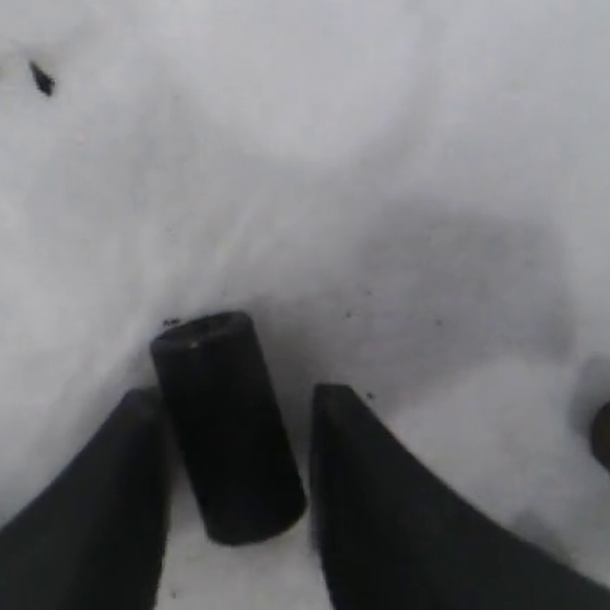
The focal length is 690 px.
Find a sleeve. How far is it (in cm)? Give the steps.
Location: (224, 445)
Edge pixels: (195, 320), (264, 539)
Span in pixels = √((264 - 195)² + (539 - 320)²) = 230 px
Real span ≈ 3.7 cm
Distance from the camera = focal length · real span / span in pixels = 690 · 3.7 / 230 = 11.1 cm
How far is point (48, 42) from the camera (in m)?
0.115
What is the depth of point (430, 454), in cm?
13.2
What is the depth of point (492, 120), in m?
0.127
